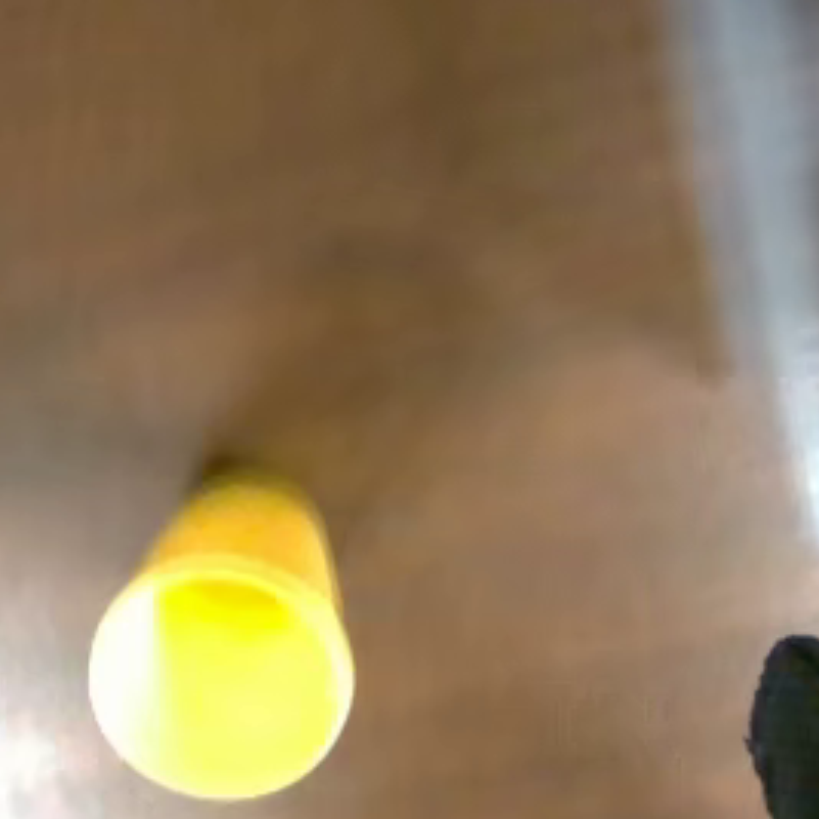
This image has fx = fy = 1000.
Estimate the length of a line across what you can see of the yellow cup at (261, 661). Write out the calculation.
Real span ≈ 7.4 cm
Opposite edges: (138, 572), (342, 720)
Span in the image = sqrt((342 - 138)^2 + (720 - 572)^2) = 252 px
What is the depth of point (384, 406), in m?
0.347
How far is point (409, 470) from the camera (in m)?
0.354
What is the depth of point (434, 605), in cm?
37.0
